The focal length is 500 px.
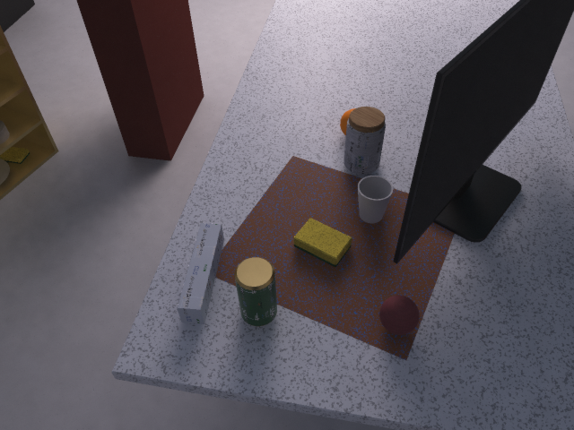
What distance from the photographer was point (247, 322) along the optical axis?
0.88 meters

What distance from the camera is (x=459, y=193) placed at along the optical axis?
1.06m

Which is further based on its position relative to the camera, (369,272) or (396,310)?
(369,272)

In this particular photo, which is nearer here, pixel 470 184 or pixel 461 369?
pixel 461 369

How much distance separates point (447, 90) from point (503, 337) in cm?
46.7

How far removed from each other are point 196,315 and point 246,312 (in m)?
0.09

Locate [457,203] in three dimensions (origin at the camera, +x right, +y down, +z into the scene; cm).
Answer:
(36.1, -2.4, 106.3)

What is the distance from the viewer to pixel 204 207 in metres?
1.08

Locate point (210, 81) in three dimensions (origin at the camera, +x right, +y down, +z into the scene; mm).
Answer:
(-389, -676, 2551)

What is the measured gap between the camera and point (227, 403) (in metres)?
1.45

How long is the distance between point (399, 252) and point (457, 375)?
8.67 inches

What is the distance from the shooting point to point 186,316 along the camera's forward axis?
2.879 ft

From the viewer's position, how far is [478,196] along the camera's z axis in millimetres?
1076

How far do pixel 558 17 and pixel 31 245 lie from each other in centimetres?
177.8

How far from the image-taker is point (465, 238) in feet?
3.30

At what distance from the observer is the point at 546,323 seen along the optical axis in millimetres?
881

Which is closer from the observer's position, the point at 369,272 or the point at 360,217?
the point at 369,272
